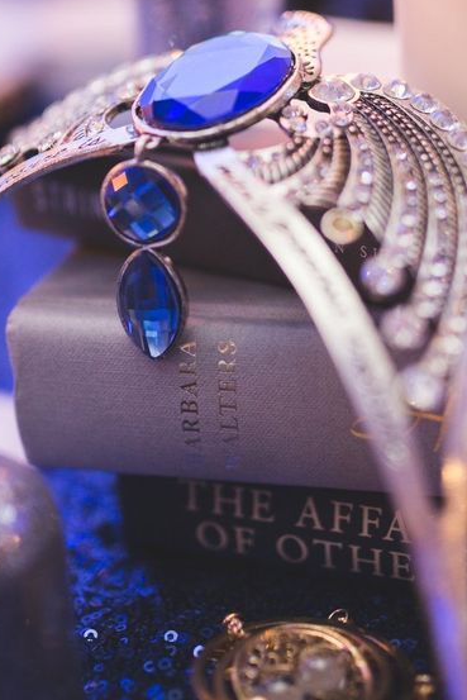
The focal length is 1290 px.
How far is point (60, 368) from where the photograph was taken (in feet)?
1.36

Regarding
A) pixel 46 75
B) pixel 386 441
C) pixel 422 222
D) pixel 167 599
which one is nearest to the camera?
pixel 386 441

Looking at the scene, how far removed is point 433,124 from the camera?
0.37 metres

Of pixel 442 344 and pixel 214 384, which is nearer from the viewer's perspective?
pixel 442 344

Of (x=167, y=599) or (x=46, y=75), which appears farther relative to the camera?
(x=46, y=75)

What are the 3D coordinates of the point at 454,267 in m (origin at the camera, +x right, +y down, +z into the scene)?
(0.06, -0.02, 0.33)

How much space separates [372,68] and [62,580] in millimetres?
295

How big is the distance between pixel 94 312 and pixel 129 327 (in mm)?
20

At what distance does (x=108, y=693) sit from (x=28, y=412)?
0.32 ft

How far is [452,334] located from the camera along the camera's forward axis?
30cm

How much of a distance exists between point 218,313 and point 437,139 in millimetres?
85

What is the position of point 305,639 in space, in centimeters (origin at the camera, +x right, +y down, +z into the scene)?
(2, 8, 36)

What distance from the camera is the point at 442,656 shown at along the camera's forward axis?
28 centimetres

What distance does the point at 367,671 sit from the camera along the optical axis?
0.35m

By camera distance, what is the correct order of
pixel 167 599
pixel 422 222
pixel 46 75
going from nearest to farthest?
pixel 422 222 < pixel 167 599 < pixel 46 75

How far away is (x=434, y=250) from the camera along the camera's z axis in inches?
13.2

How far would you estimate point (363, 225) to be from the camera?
1.20 feet

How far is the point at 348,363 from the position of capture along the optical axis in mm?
286

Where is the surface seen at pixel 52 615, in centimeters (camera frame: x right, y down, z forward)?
(-5, 7, 33)

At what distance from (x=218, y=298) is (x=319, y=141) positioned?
65 mm

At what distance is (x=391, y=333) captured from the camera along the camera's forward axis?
302 mm

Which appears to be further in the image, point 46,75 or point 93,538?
point 46,75

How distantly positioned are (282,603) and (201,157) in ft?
0.46
